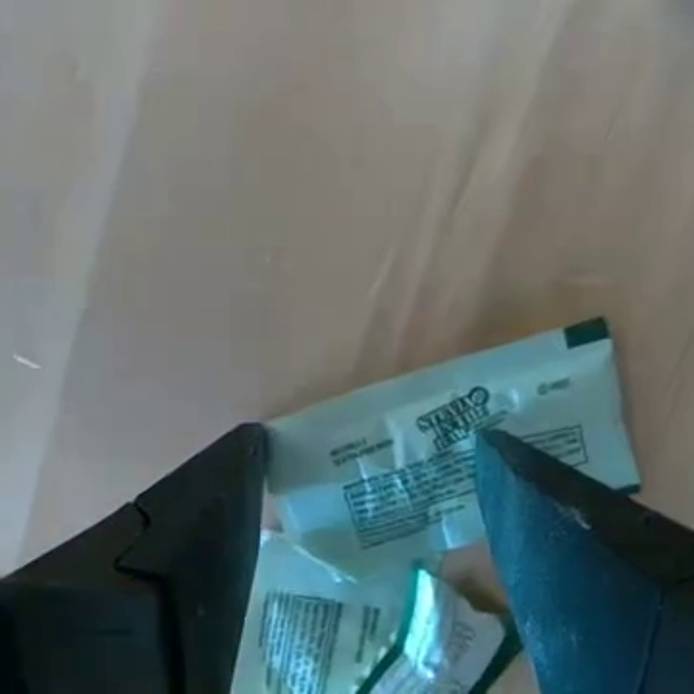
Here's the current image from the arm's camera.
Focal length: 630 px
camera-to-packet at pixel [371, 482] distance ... 4.0 inches.
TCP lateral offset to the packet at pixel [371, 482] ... 0.1 inches left.
